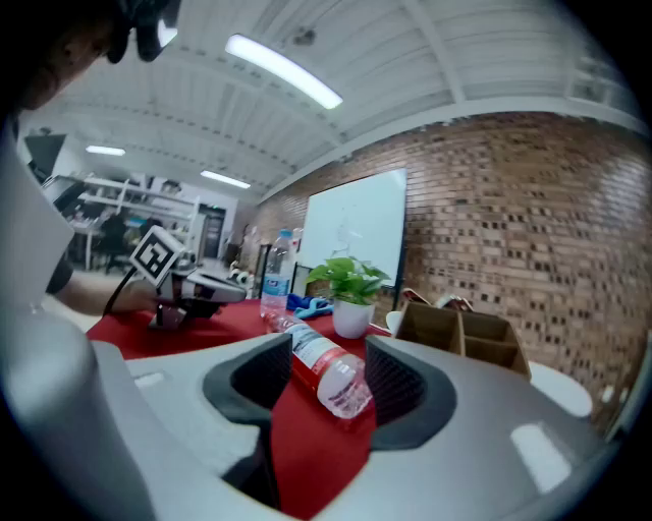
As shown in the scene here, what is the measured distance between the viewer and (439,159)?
1.049m

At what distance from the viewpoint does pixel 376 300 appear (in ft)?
4.221

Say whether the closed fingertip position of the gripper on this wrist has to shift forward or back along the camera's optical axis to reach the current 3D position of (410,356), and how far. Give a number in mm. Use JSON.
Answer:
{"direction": "back", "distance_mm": 43}

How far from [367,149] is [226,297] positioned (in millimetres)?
2147

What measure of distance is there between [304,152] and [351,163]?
3.594 feet

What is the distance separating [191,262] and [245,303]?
227 millimetres

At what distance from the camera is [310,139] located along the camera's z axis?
2.087 metres

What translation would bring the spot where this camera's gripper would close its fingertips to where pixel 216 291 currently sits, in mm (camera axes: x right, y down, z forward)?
(-186, 3, 127)

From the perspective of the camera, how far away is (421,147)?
1172 mm

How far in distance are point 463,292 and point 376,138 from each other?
1889 mm

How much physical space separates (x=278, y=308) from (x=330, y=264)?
172mm

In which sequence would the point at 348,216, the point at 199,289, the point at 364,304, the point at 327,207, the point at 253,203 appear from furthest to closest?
the point at 253,203, the point at 327,207, the point at 348,216, the point at 364,304, the point at 199,289

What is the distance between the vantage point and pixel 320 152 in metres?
2.292

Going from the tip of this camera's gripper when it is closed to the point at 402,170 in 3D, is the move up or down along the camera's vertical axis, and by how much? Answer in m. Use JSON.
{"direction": "up", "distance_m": 0.733}

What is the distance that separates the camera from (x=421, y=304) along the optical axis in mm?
238

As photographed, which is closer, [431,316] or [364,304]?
[431,316]

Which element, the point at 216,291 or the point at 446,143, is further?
the point at 446,143

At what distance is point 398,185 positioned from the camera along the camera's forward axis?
40.28 inches

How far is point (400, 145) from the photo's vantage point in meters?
1.335

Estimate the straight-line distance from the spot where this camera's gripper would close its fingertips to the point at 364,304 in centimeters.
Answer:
22.7

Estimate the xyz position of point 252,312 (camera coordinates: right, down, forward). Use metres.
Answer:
(-0.200, 0.142, 0.376)

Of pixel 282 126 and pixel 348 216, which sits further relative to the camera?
pixel 282 126

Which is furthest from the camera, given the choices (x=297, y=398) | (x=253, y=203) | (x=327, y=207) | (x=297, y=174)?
(x=253, y=203)

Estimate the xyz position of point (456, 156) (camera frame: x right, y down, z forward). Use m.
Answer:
(1.108, -0.888, 0.935)

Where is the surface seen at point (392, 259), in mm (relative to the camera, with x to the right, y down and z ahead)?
(442, 2, 996)

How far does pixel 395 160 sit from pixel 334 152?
1.132 m

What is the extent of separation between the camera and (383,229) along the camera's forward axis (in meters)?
1.075
